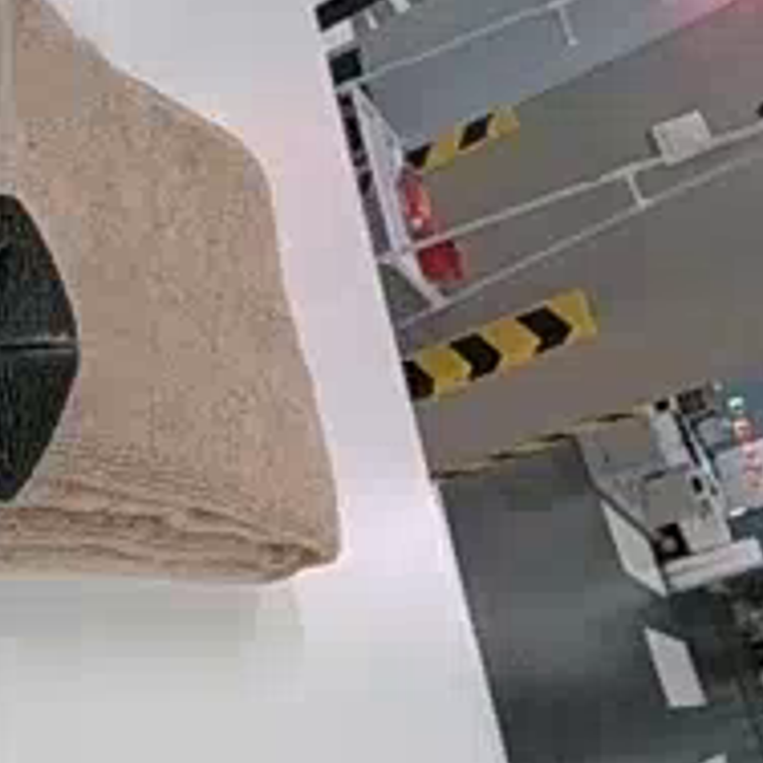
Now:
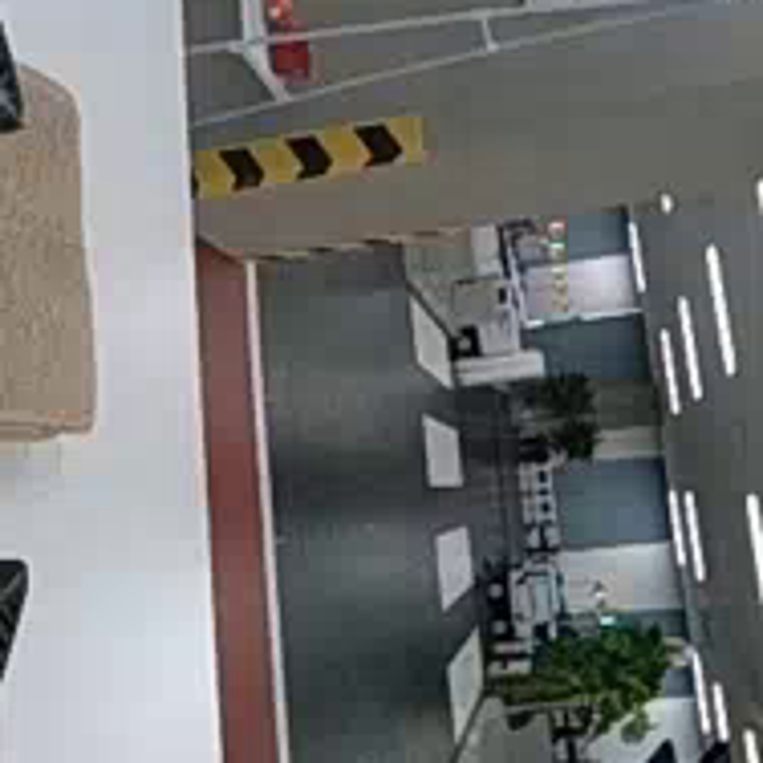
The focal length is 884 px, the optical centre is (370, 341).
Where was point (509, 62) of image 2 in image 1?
[662, 216]
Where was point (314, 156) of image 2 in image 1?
[481, 353]
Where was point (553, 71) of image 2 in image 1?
[711, 214]
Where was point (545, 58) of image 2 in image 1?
[699, 205]
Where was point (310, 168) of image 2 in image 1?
[479, 366]
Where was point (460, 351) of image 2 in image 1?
[666, 552]
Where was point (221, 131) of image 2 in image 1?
hidden
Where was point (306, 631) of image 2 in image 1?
out of view
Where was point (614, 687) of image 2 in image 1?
out of view
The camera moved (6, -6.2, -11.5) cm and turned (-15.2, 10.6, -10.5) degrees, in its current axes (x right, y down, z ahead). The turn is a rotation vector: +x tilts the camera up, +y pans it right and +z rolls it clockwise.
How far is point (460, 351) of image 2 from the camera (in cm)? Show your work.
In image 1: (666, 552)
Lens distortion: small
Without the rotation = (666, 552) rotated by (15.2, -10.6, 10.5) degrees = (467, 343)
Parallax in y = 343 - 351 = -8 px, too small to triangulate
Estimated depth ≈ 952.3 cm
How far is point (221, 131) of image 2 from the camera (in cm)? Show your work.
In image 1: hidden, so can't triangulate
Estimated depth ≈ 237.2 cm
